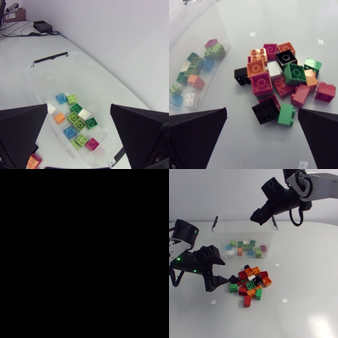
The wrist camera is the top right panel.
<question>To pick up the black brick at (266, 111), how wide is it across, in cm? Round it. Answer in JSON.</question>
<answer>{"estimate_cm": 3}</answer>
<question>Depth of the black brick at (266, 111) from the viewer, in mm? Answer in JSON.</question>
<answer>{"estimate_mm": 168}</answer>
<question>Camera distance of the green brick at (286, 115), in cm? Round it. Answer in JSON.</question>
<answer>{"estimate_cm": 17}</answer>
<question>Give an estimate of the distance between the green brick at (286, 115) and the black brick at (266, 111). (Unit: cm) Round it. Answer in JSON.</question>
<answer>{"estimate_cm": 3}</answer>
